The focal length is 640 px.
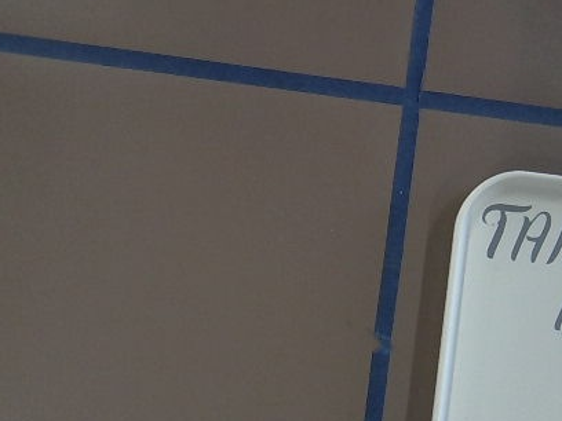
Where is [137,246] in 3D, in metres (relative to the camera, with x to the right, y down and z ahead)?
(-0.077, 0.020, 0.346)

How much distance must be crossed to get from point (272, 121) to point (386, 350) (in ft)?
0.457

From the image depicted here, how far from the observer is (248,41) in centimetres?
35.2

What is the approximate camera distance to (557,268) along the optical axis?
13.67 inches

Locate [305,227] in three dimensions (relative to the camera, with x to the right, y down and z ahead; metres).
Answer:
(0.013, 0.009, 0.348)

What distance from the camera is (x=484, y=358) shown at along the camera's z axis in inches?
13.55

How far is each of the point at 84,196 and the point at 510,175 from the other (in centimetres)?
22.8

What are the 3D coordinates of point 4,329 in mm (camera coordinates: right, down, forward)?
(-146, 63, 343)

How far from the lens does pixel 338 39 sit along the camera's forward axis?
1.158 feet

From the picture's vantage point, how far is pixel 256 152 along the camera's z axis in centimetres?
34.9

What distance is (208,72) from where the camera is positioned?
1.151 ft

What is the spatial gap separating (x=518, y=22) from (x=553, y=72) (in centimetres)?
3.3

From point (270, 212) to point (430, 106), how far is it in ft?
0.344

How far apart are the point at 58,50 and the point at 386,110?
0.581ft

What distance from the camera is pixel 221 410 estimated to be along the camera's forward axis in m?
0.343

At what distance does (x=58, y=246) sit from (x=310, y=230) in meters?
0.134

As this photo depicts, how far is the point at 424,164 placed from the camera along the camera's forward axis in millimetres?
351

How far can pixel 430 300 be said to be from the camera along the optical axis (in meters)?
0.347
